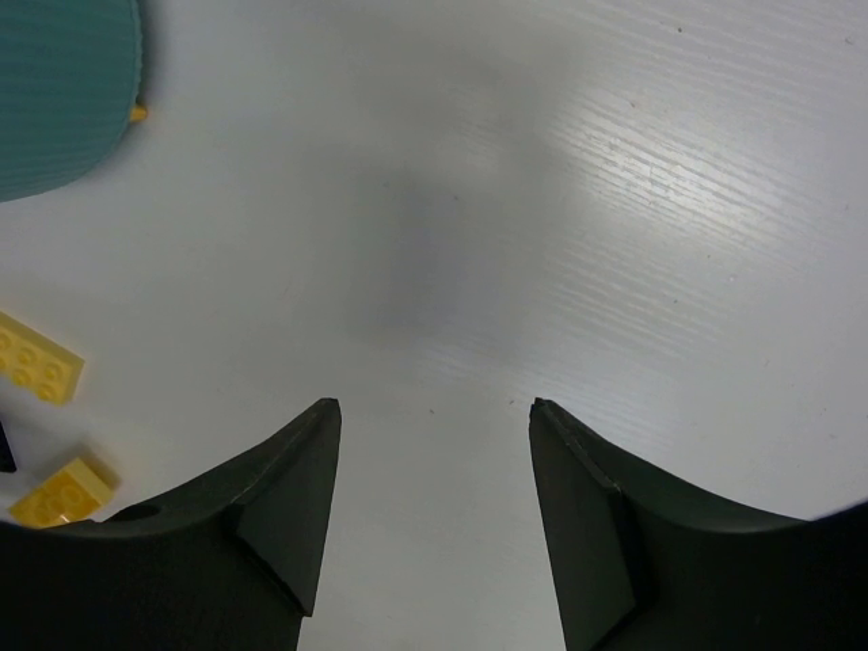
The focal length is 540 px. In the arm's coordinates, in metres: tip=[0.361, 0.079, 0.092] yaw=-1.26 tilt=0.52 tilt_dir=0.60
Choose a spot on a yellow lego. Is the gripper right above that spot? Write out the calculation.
Yellow lego: at (37, 365)
Where the gripper would land: (474, 298)
Error right in the image ~ -0.240 m
Error up in the image ~ -0.046 m
Image right, in the arm's axes = (cos(yaw), sin(yaw)) = (cos(-1.26), sin(-1.26)) = (0.306, -0.952)
Image up, in the arm's axes = (-sin(yaw), cos(yaw)) = (0.952, 0.306)
Move = error right * image right + error up * image up = -0.240 * (0.306, -0.952) + (-0.046) * (0.952, 0.306) = (-0.117, 0.214) m
Goal = tip + move = (0.361, 0.079) + (-0.117, 0.214) = (0.244, 0.293) m
Length of the move = sqrt((-0.117)**2 + 0.214**2) = 0.244 m
Lined up (within 0.02 m)? 0.244 >= 0.02, so no
